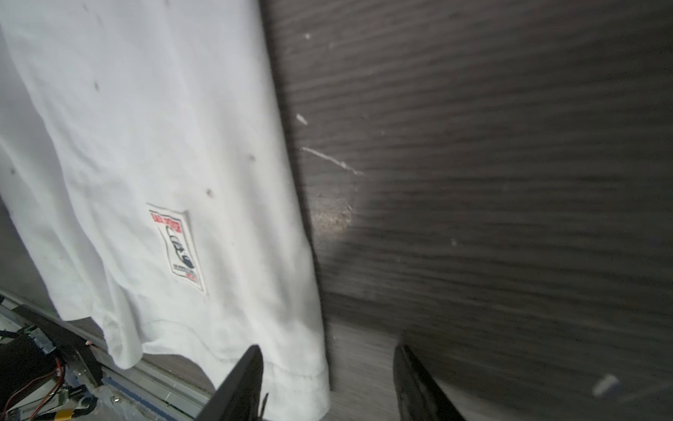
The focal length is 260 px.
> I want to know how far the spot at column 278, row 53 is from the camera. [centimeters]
6.9 centimeters.
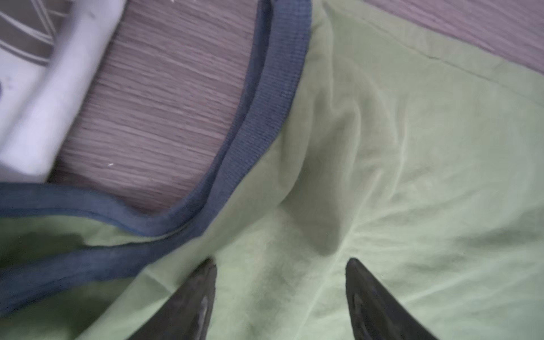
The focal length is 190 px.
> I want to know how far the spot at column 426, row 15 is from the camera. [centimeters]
10.9 centimeters.
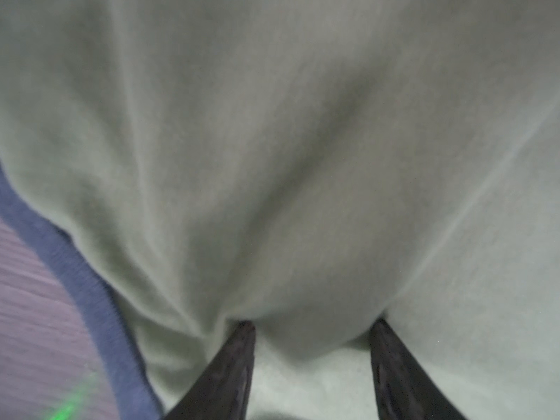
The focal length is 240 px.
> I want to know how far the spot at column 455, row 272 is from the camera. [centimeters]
7.8 centimeters.
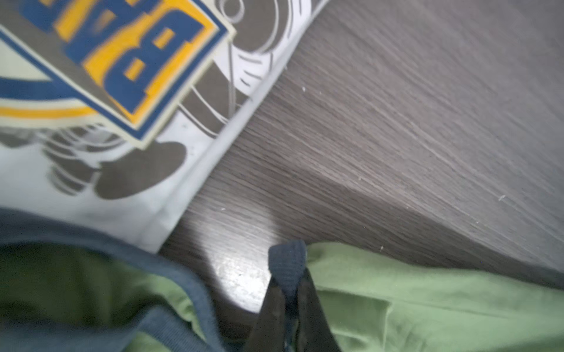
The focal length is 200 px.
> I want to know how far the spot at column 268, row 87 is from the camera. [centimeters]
10.6 centimeters.
